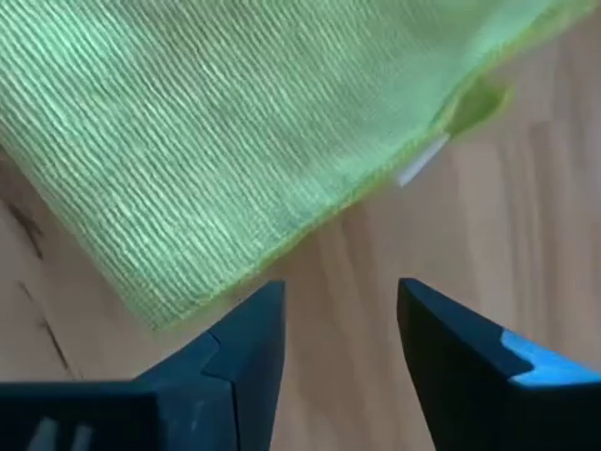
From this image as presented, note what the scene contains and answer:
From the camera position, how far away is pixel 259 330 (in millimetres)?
75

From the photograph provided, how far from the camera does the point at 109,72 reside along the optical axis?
4.26 inches

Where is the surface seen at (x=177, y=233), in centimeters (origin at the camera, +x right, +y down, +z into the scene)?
(-3.5, 0.2, 11.5)

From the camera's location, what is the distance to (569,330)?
155 mm

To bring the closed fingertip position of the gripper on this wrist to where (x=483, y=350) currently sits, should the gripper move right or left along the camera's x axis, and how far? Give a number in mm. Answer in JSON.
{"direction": "right", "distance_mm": 19}

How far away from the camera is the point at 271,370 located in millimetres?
83

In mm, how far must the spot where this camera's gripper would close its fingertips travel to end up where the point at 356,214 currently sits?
38

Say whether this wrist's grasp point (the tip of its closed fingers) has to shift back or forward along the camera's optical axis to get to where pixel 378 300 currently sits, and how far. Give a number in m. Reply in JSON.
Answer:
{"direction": "forward", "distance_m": 0.035}

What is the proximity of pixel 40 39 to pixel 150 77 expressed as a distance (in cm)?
2.7

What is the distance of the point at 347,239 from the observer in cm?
13.9

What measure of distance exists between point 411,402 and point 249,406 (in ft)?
0.344

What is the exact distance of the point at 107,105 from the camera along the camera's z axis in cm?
10.8

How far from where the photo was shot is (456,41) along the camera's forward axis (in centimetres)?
12.6

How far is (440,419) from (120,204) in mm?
94

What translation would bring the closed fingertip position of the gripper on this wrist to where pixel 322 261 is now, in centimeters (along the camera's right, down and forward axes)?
(-0.4, -0.7, 3.1)

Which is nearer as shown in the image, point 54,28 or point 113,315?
point 54,28

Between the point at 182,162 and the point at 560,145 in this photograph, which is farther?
the point at 560,145

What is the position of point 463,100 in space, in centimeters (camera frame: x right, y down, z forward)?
(5.5, -4.2, 13.5)

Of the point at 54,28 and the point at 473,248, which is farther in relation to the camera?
the point at 473,248

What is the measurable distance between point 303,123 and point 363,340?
0.258ft

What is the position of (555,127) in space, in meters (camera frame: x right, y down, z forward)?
(0.091, -0.035, 0.143)

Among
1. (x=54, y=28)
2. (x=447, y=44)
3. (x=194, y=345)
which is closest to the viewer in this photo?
(x=194, y=345)

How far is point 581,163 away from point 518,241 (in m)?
0.036

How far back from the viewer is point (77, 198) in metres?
0.107

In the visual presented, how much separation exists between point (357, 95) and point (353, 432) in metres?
0.120

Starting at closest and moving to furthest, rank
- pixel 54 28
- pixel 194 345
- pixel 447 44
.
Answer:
pixel 194 345 → pixel 54 28 → pixel 447 44

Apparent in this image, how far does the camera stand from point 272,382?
0.274ft
